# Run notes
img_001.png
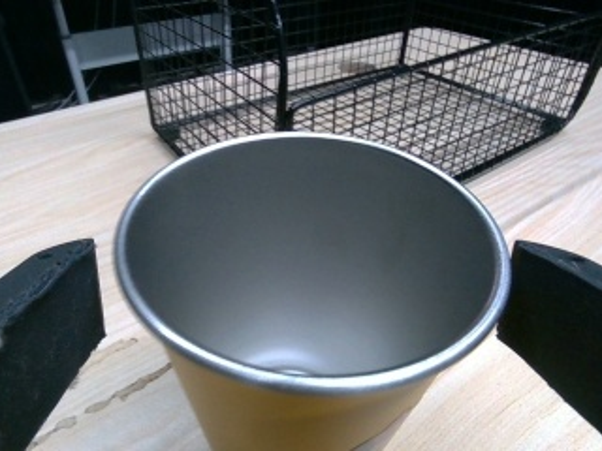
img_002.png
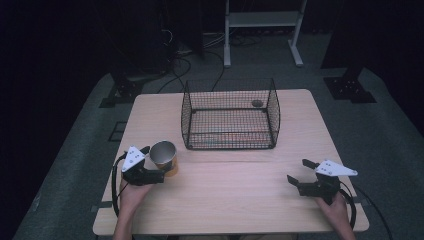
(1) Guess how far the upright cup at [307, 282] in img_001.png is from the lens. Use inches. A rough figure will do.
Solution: 6 inches
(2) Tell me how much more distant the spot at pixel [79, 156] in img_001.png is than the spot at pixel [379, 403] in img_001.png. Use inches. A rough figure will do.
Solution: 10 inches
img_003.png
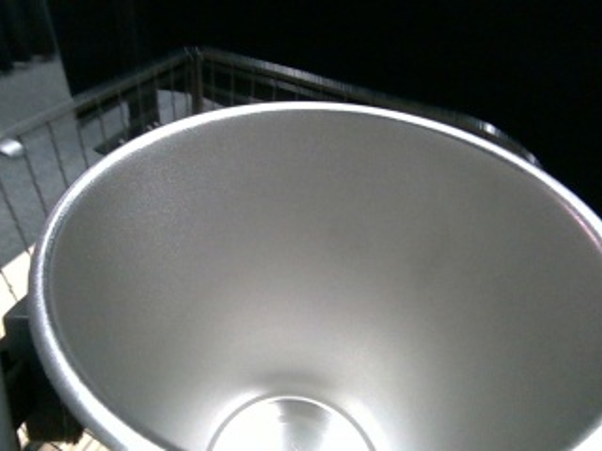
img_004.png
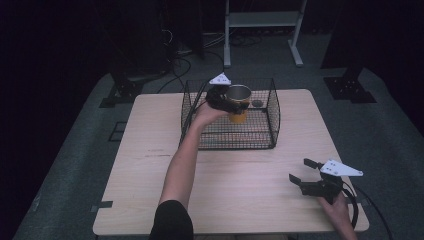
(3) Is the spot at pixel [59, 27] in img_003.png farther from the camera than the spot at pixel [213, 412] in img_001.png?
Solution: yes
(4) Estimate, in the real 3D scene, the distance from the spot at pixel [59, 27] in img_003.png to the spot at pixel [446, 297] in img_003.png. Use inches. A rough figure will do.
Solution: 53 inches
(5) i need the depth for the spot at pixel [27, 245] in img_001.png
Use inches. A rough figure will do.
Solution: 9 inches
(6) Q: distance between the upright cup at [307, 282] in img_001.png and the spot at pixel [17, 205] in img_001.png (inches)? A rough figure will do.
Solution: 9 inches
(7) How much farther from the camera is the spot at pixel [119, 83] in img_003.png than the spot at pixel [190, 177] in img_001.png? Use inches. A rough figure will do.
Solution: 2 inches
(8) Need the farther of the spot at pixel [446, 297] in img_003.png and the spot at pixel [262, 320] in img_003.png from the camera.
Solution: the spot at pixel [262, 320] in img_003.png
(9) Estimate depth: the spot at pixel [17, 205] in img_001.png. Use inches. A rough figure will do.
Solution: 11 inches
